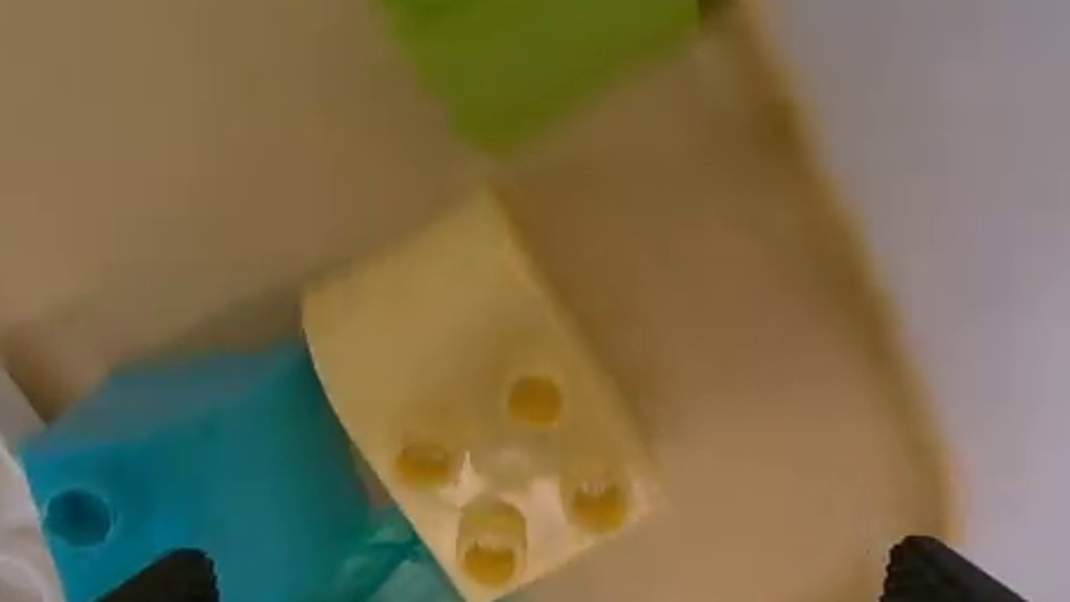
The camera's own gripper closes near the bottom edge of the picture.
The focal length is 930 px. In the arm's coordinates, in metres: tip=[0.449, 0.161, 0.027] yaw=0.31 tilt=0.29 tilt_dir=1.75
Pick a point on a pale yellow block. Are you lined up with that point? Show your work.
Pale yellow block: at (447, 371)
Where the gripper would land: (545, 478)
Gap right in the picture ≈ -0.012 m
Gap up in the picture ≈ 0.015 m
Picture right, in the arm's axes = (cos(yaw), sin(yaw)) = (cos(0.31), sin(0.31)) = (0.952, 0.305)
Picture up, in the arm's axes = (-sin(yaw), cos(yaw)) = (-0.305, 0.952)
Move = gap right × picture right + gap up × picture up = -0.012 × (0.952, 0.305) + 0.015 × (-0.305, 0.952) = (-0.016, 0.011) m
Goal = tip + move = (0.449, 0.161) + (-0.016, 0.011) = (0.433, 0.172) m
Distance to move = √((-0.016)² + 0.011²) = 0.019 m
Lined up (within 0.02 m)? 0.019 < 0.02, so yes
